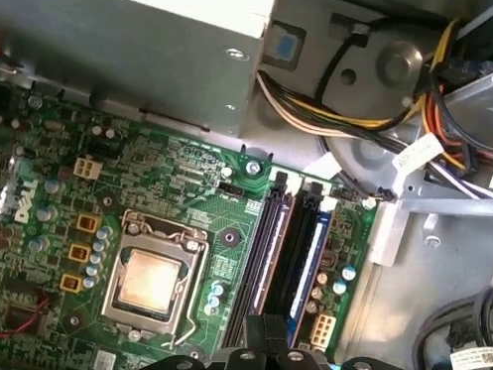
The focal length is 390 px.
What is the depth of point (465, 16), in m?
0.209
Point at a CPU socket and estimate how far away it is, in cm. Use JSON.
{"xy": [160, 261], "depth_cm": 22.8}
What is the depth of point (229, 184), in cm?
22.5
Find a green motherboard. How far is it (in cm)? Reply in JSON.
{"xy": [127, 221], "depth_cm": 23.0}
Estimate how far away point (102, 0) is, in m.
0.092
